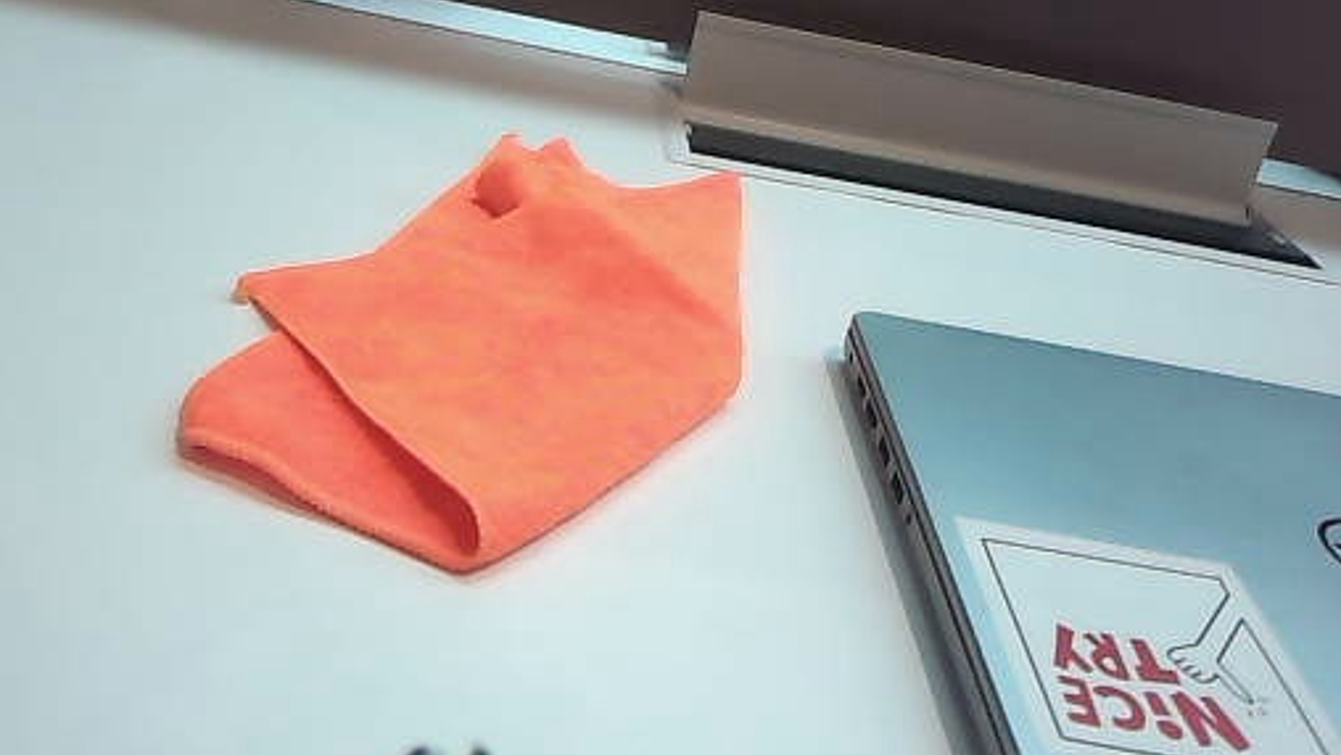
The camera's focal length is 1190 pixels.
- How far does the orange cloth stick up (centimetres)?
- About 2.5 cm
